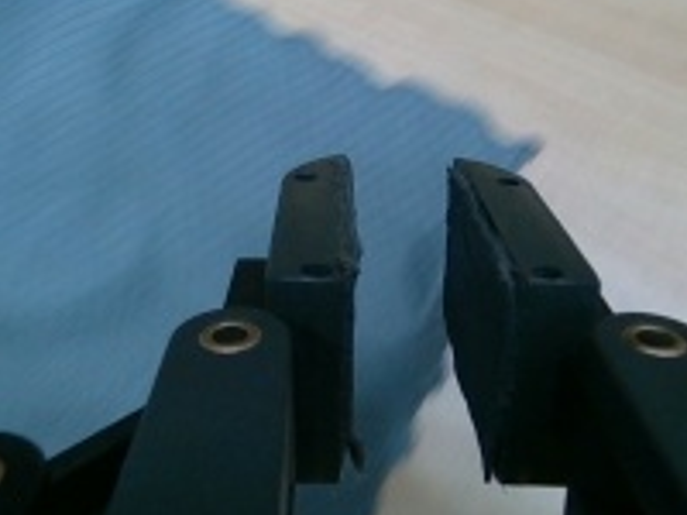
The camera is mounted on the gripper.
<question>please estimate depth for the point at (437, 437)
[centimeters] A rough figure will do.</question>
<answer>Approximately 14 centimeters.</answer>
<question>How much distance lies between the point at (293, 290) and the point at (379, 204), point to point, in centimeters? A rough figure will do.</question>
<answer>Somewhere around 8 centimeters.</answer>
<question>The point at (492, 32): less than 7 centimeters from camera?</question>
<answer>No</answer>
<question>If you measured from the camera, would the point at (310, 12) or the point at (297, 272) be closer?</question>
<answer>The point at (297, 272) is nearer the lens.</answer>
